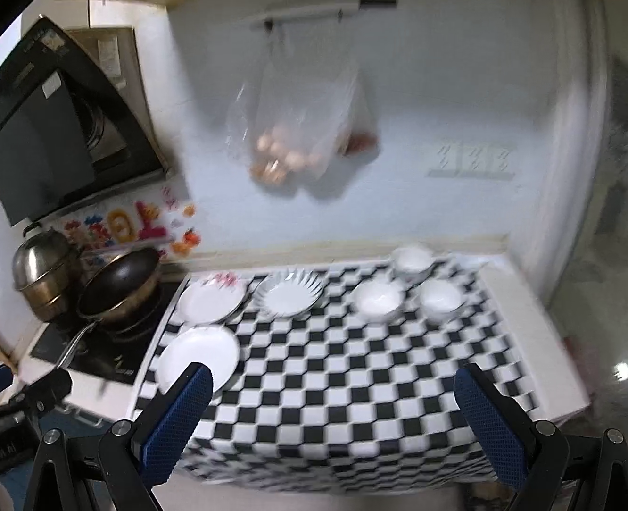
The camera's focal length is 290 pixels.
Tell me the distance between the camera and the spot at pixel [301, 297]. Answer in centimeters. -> 66.7 centimeters
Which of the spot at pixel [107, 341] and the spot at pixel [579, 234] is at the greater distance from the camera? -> the spot at pixel [107, 341]
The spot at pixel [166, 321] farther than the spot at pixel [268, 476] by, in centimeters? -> 20.2 centimeters
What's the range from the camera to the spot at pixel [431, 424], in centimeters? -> 36.6 centimeters
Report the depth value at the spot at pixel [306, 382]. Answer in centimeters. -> 47.6 centimeters
